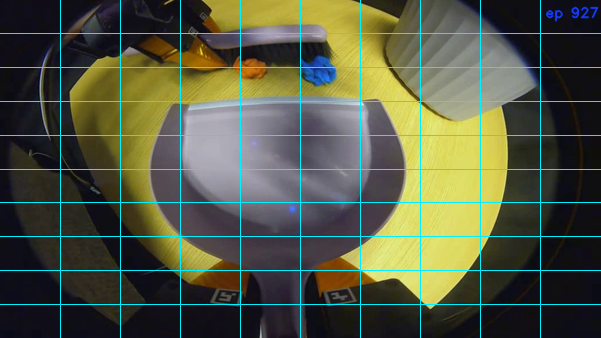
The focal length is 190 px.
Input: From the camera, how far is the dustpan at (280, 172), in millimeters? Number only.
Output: 166
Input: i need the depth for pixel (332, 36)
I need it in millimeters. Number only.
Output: 211
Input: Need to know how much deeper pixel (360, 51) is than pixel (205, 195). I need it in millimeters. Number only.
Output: 59
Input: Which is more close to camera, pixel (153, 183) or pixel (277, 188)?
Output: pixel (153, 183)
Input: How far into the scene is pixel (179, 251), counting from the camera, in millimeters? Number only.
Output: 155
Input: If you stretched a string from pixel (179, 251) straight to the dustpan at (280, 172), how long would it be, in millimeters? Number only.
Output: 158
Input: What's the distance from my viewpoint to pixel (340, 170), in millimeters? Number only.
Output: 169
